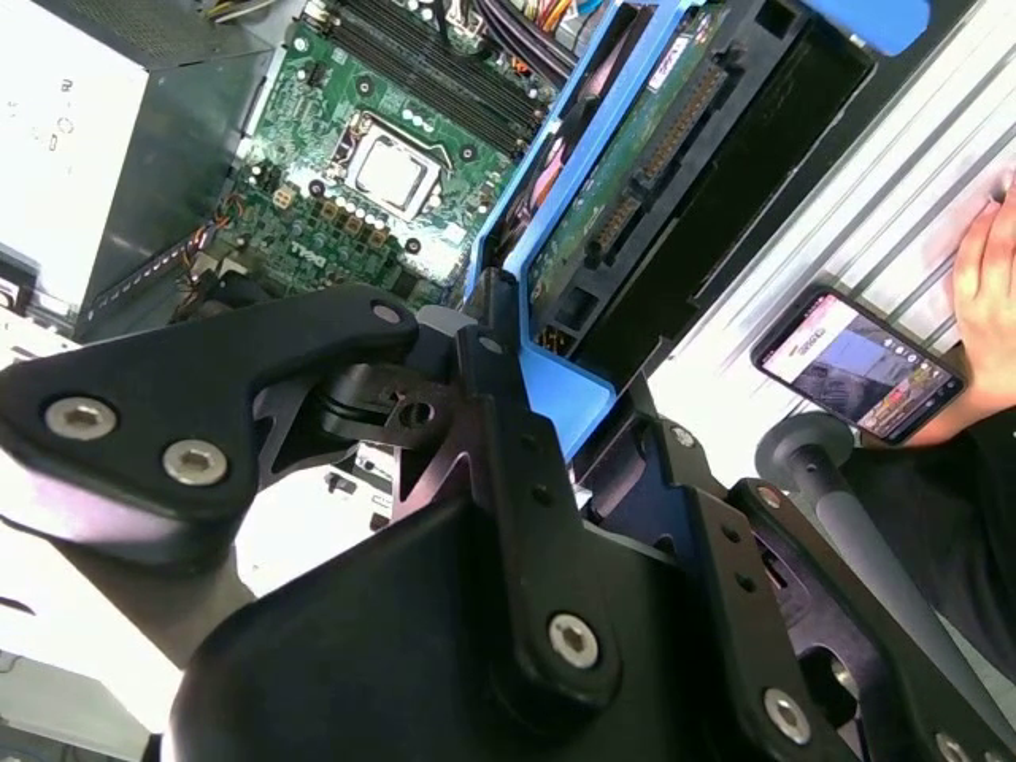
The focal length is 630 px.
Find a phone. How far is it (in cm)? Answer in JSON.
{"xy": [837, 356], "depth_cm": 47.7}
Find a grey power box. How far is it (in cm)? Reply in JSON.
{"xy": [129, 94], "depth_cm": 26.3}
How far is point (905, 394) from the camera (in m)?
0.495
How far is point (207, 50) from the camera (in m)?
0.318
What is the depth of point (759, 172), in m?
0.113
